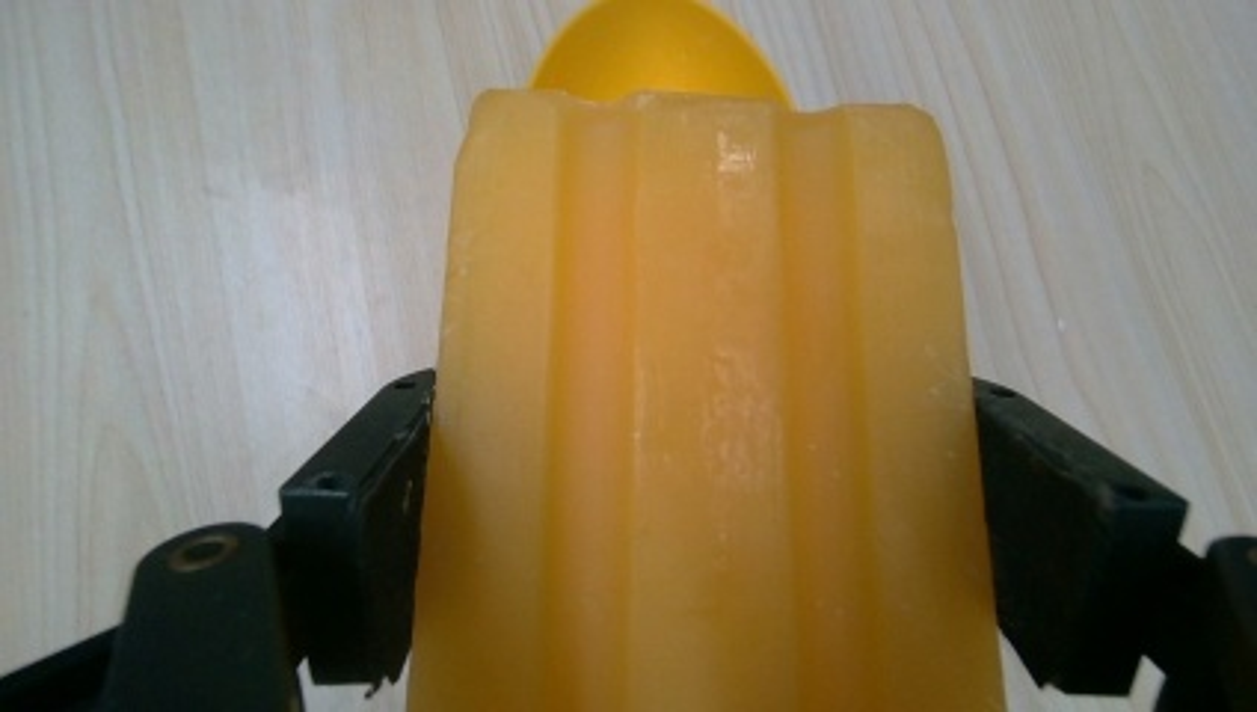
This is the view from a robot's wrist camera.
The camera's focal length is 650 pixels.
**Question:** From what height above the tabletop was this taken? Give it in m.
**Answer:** 0.203

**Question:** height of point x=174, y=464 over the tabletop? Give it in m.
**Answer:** 0.000

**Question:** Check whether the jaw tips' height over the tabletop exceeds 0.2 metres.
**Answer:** Nope.

